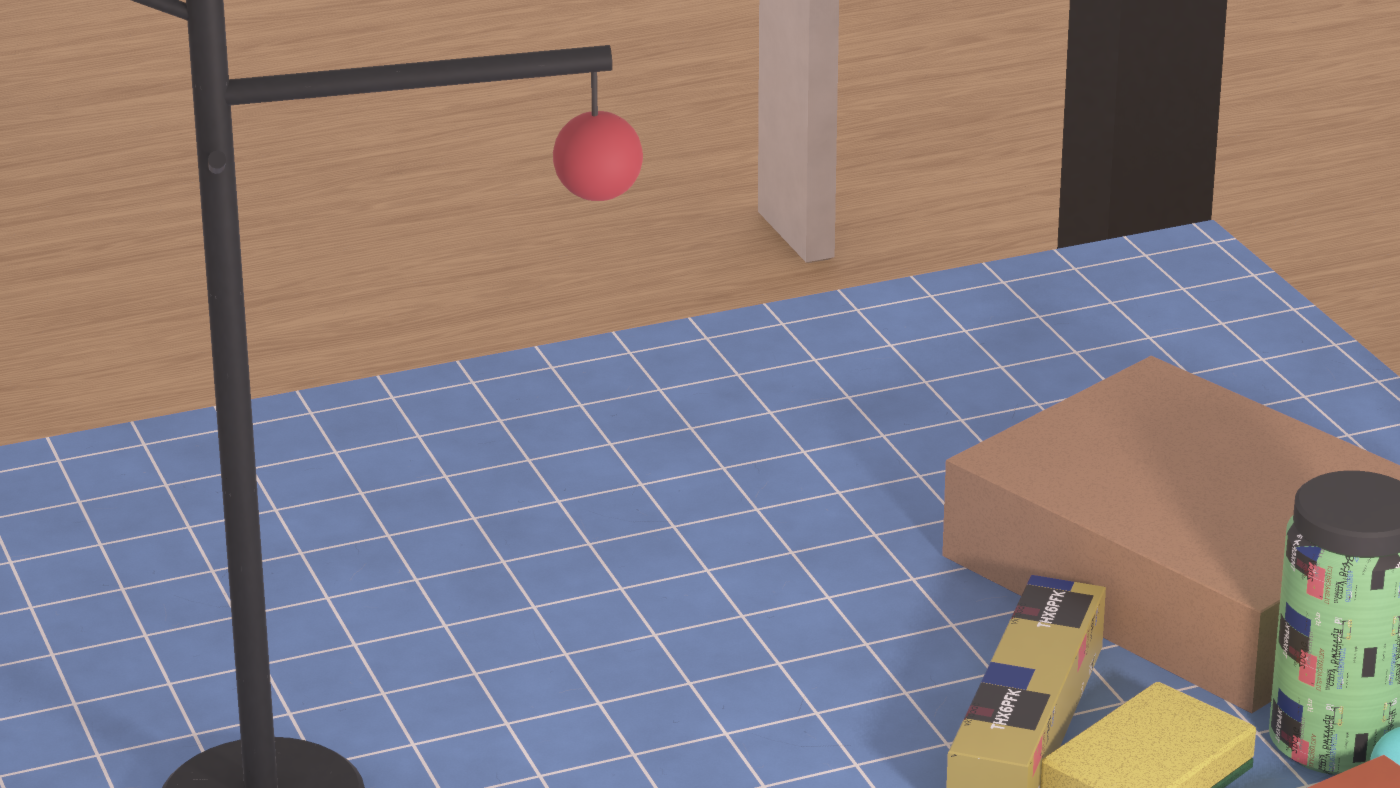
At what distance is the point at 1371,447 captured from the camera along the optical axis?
223.3 centimetres

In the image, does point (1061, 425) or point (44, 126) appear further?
point (44, 126)

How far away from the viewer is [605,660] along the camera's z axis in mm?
2027

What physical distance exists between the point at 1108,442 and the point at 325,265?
87.65 inches

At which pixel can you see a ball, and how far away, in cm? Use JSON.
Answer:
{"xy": [597, 156], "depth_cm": 172.7}

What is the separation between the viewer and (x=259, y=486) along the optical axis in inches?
86.36

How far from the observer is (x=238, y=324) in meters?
1.756

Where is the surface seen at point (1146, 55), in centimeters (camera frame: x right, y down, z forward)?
(41.7, -31.6, 343.7)

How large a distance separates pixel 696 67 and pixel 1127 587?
2.759 metres

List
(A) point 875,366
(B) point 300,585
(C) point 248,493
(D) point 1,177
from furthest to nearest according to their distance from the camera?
1. (D) point 1,177
2. (A) point 875,366
3. (B) point 300,585
4. (C) point 248,493

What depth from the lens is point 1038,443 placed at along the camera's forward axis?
2106 millimetres

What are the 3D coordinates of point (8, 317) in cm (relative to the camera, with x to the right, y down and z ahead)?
(-77.3, -8.5, 411.3)

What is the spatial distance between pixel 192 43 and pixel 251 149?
111.63 inches

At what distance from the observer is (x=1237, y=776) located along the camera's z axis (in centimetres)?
192.4

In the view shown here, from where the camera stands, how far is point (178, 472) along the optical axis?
220.8 cm

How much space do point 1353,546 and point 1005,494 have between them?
0.853 feet

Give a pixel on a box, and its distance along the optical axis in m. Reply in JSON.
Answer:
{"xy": [1030, 686], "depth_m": 1.930}

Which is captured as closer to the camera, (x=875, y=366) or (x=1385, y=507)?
(x=1385, y=507)

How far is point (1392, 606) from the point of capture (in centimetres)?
187.5
